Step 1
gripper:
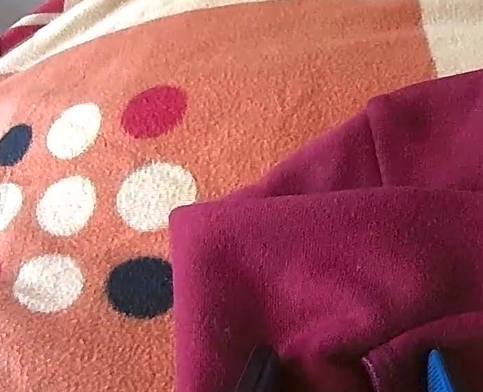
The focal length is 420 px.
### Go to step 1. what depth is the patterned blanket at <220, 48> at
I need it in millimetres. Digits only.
206

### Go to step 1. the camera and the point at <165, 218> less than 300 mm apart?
Yes

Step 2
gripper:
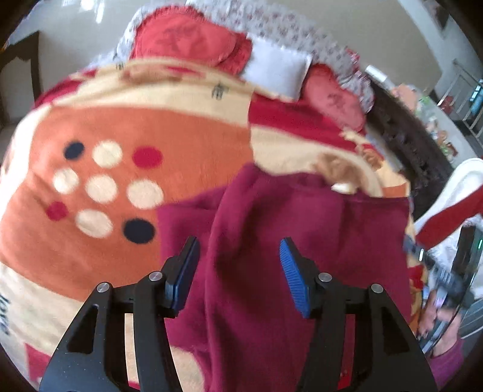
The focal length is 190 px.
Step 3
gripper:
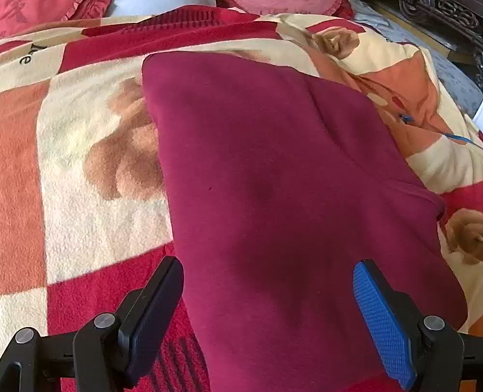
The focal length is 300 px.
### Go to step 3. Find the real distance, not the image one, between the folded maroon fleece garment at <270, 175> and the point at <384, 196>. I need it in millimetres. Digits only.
78

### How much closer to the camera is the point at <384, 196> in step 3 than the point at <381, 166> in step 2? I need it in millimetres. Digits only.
293

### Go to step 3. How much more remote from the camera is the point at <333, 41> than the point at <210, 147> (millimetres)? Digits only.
287

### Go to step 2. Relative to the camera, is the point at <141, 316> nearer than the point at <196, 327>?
Yes

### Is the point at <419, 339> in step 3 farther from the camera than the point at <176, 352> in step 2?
No

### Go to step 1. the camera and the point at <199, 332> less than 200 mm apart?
Yes

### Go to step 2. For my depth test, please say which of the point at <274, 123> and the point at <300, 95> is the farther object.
point at <300, 95>

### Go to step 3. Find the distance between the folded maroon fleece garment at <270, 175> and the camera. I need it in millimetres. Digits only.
179

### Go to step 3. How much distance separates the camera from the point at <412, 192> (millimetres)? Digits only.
179

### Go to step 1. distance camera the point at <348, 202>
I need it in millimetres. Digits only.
122

